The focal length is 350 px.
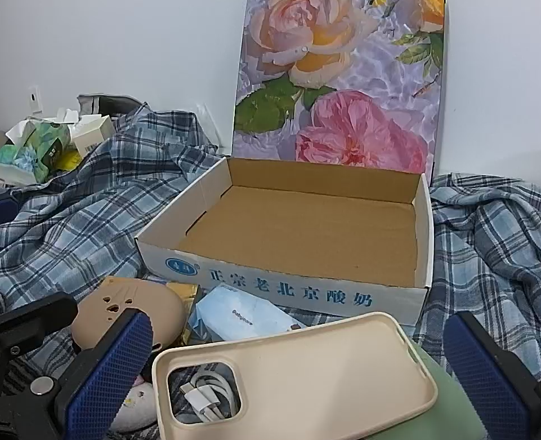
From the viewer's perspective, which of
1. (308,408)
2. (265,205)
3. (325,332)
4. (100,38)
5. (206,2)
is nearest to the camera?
(308,408)

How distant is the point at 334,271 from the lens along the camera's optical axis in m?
0.29

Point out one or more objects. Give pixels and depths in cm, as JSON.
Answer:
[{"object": "cardboard box", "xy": [296, 230], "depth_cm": 34.9}, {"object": "cream phone case", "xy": [296, 392], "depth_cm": 16.7}, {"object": "green wallet", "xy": [431, 432], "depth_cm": 14.5}]

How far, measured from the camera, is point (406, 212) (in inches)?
13.95

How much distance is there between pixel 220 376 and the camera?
0.20 metres

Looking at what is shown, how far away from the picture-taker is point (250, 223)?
14.41 inches

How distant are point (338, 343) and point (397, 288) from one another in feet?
0.18

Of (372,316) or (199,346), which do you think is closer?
(199,346)

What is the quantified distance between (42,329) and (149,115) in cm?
47.5

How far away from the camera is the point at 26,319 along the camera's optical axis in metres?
0.12

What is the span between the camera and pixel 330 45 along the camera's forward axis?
418mm

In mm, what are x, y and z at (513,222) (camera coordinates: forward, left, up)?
(268, -228, -4)

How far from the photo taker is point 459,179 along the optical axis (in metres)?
0.39

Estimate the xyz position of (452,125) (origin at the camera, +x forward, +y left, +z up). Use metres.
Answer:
(0.451, -0.270, 0.141)

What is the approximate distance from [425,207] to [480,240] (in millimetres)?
65

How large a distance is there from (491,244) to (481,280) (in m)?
0.05

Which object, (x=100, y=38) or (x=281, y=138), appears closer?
(x=281, y=138)

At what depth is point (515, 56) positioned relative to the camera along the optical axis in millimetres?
358
